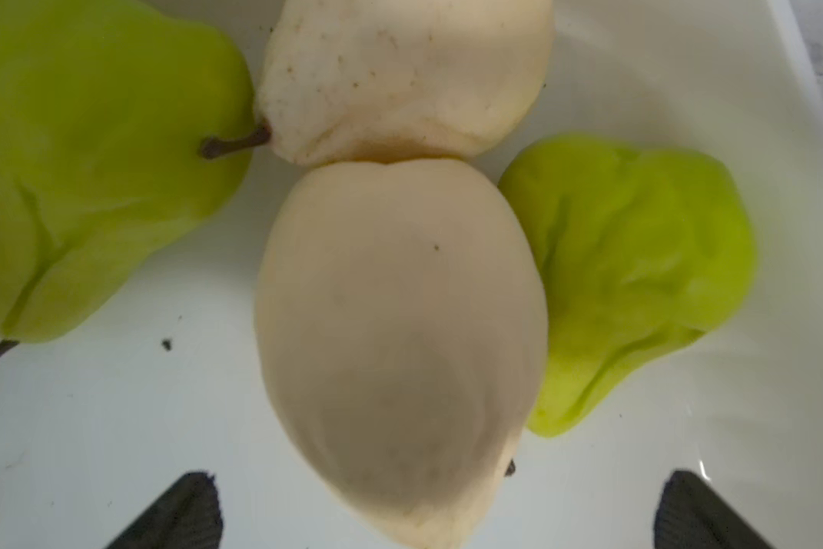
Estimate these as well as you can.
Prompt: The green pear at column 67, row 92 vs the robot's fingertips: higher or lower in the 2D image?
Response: higher

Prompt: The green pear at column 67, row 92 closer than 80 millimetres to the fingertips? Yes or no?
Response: no

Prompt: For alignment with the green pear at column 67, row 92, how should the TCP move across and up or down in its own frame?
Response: left by 76 millimetres / up by 58 millimetres

